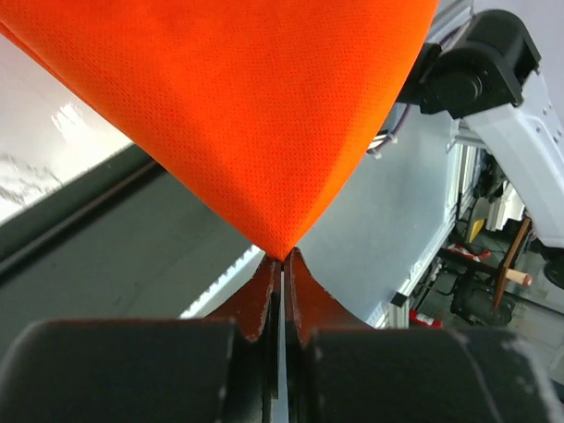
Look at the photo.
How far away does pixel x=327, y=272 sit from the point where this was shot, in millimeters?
~481 mm
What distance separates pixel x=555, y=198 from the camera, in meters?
~0.360 m
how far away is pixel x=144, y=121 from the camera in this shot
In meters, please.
~0.123 m
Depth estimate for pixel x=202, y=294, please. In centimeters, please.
~31.1 cm
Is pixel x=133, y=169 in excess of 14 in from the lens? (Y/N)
N
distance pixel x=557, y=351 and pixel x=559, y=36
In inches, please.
~150.8 in
